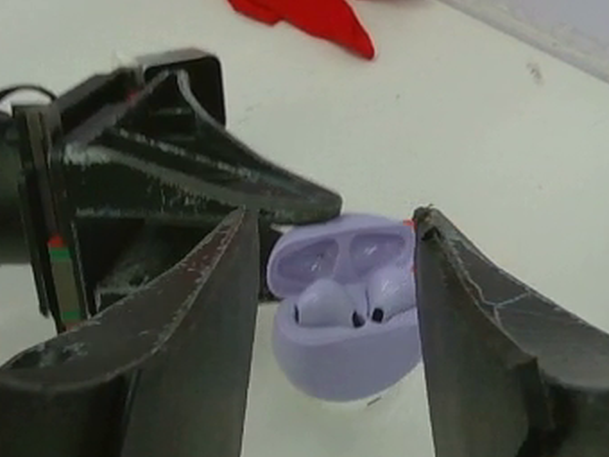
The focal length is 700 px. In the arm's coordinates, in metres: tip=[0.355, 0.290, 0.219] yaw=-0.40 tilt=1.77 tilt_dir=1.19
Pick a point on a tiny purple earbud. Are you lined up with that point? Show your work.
Tiny purple earbud: pixel (323, 305)
Spot straight below the gripper: (318, 373)
Error right in the image ≈ 0.000 m
Error up in the image ≈ 0.014 m
Image right, in the arm's axes = (cos(yaw), sin(yaw)) = (cos(-0.40), sin(-0.40)) = (0.921, -0.389)
Image up, in the arm's axes = (-sin(yaw), cos(yaw)) = (0.389, 0.921)
Move = error right * image right + error up * image up = 0.000 * (0.921, -0.389) + 0.014 * (0.389, 0.921) = (0.005, 0.013) m
Goal = tip + move = (0.355, 0.290) + (0.005, 0.013) = (0.360, 0.303) m
Distance to move = sqrt(0.005^2 + 0.013^2) = 0.014 m
Lined up (within 0.02 m)? 0.014 < 0.02, so yes
